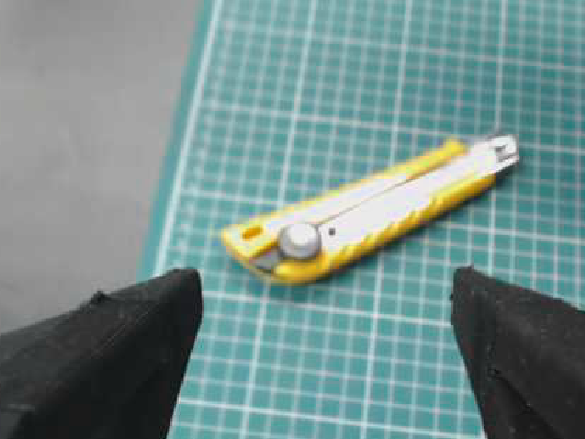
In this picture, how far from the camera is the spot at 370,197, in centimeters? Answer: It's roughly 40.1 centimeters from the lens.
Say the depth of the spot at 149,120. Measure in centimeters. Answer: It's about 42.9 centimeters away.
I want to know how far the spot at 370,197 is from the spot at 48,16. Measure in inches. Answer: 7.2 inches
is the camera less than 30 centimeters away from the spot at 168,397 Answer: Yes.
